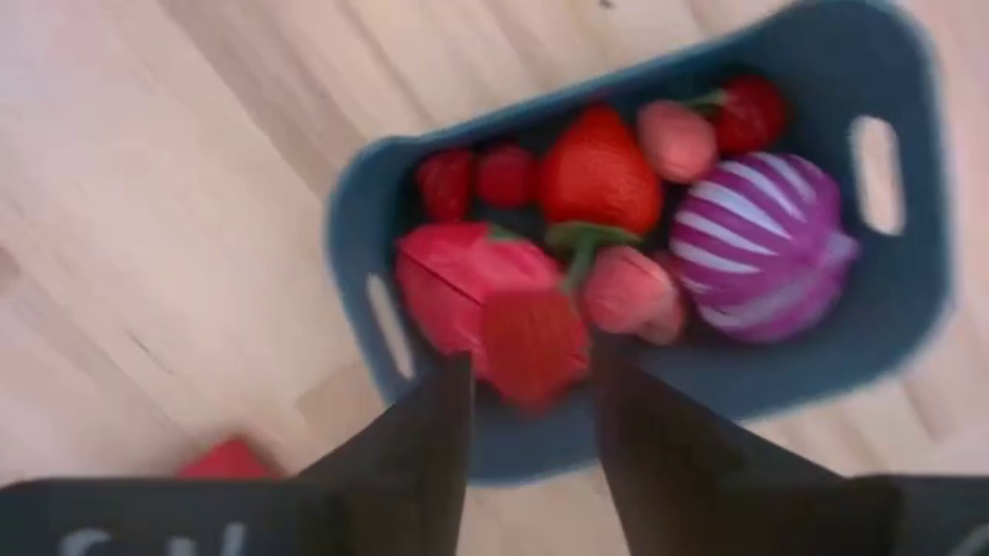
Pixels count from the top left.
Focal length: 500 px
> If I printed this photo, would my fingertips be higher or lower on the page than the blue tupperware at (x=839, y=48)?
lower
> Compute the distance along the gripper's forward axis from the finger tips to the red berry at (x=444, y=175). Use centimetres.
7 centimetres
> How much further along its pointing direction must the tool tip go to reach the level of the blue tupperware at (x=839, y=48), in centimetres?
5 centimetres
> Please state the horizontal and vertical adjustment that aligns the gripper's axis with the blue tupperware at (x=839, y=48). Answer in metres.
0.08 metres right, 0.07 metres up
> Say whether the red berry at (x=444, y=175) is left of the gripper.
yes
